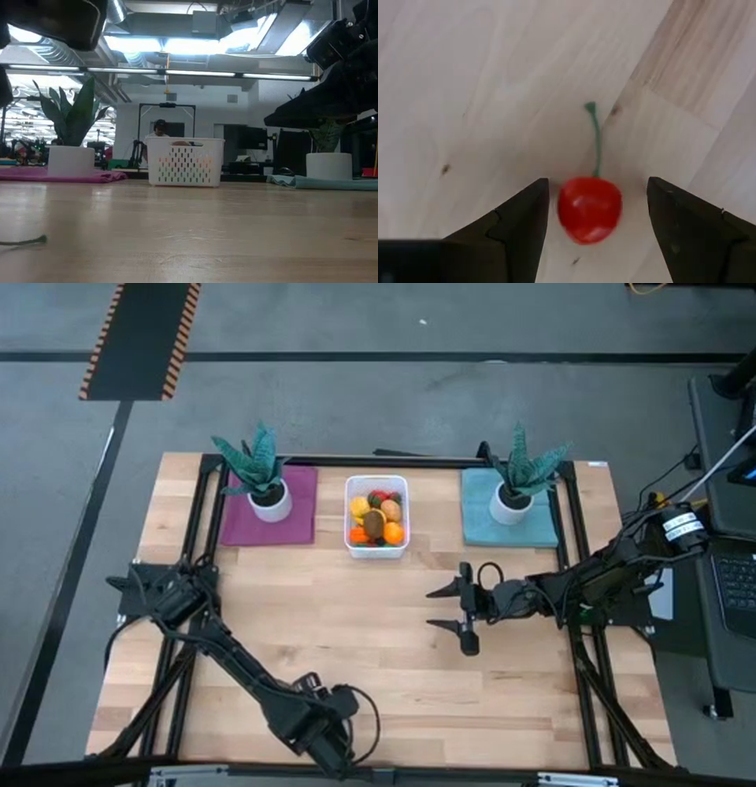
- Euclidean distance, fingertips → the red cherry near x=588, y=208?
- 1.5 cm.
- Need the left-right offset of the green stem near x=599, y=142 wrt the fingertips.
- Right by 0.3 cm.
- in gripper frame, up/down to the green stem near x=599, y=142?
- Up by 1.9 cm.
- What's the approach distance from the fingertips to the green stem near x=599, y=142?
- 0.6 cm.
